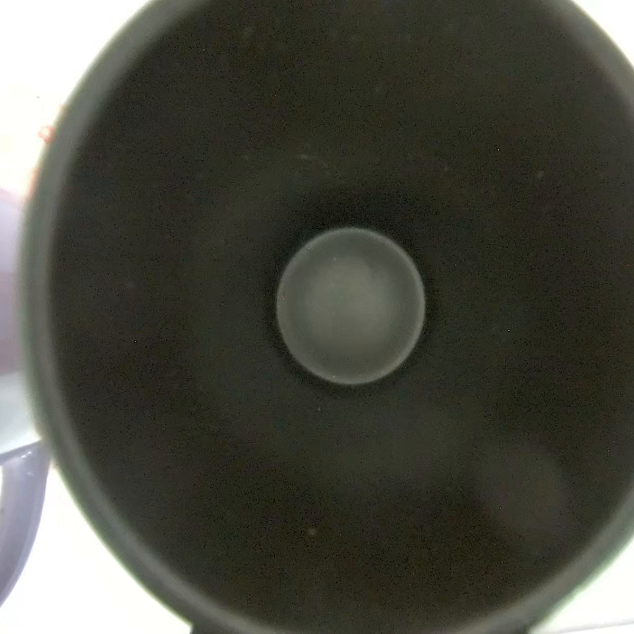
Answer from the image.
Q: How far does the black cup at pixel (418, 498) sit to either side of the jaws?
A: right 1.3 centimetres
